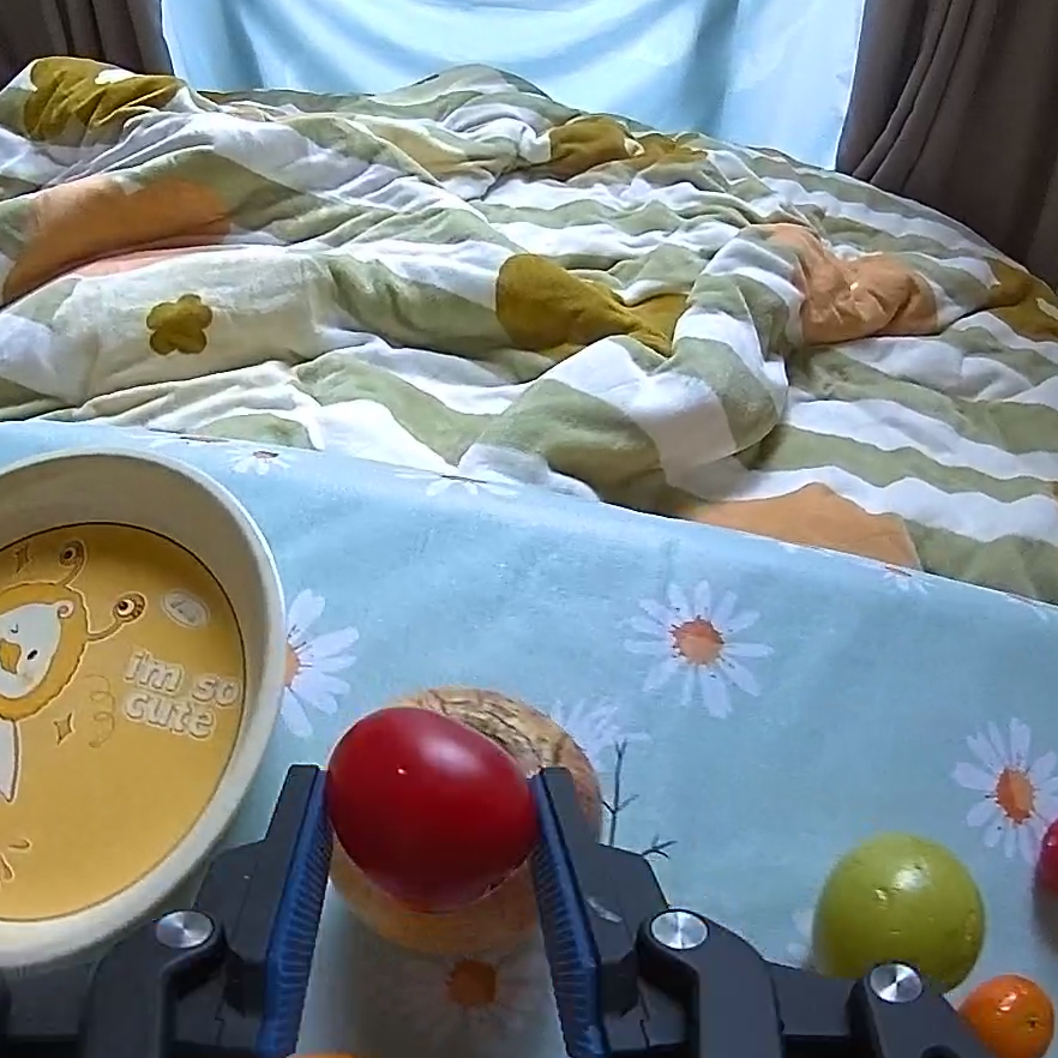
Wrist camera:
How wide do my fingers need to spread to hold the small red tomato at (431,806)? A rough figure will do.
3cm.

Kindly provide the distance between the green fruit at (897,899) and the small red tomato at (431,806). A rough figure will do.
14cm.

